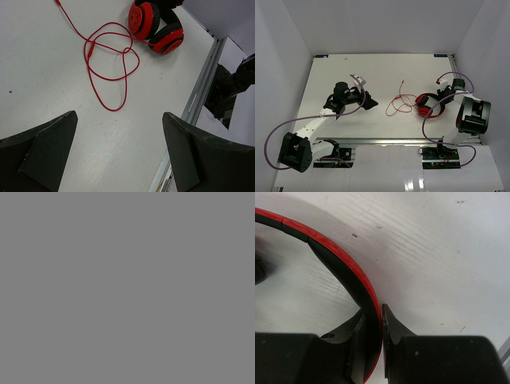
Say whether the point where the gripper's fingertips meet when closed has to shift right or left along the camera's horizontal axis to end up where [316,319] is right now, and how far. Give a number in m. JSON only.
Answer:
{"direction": "left", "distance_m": 0.059}

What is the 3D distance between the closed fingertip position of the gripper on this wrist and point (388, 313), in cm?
3.1

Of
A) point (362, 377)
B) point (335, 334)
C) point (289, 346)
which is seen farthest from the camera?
point (362, 377)

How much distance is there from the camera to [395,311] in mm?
154

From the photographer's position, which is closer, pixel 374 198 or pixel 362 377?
pixel 362 377

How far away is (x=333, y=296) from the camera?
14.6cm

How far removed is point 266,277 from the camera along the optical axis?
13.3cm

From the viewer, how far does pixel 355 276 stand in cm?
10.9

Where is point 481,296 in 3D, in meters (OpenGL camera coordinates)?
(0.099, -0.006, -0.153)

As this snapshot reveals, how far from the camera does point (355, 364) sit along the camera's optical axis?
73 mm

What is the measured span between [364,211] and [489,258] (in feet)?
0.39

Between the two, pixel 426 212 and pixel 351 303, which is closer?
pixel 426 212

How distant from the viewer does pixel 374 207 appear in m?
0.12

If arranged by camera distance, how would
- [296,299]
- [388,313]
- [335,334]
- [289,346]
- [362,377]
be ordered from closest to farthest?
1. [289,346]
2. [335,334]
3. [362,377]
4. [388,313]
5. [296,299]

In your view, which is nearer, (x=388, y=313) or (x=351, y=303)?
(x=388, y=313)

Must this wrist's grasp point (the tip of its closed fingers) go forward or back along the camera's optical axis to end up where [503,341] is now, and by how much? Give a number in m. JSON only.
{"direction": "forward", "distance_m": 0.022}

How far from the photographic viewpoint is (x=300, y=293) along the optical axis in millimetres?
144

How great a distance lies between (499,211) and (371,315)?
0.14 m

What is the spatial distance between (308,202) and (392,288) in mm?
99

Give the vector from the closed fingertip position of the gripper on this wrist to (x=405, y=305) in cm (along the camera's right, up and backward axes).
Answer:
(2.9, 0.2, -0.3)

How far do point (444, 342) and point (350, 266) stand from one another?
0.285ft

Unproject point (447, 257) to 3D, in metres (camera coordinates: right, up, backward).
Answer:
(0.058, 0.029, -0.140)

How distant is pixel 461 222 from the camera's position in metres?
0.13

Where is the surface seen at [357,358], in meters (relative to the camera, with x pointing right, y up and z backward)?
(-0.013, -0.035, -0.079)

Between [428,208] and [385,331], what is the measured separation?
0.10 meters

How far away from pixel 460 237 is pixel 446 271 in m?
0.03

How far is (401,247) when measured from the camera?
0.446ft
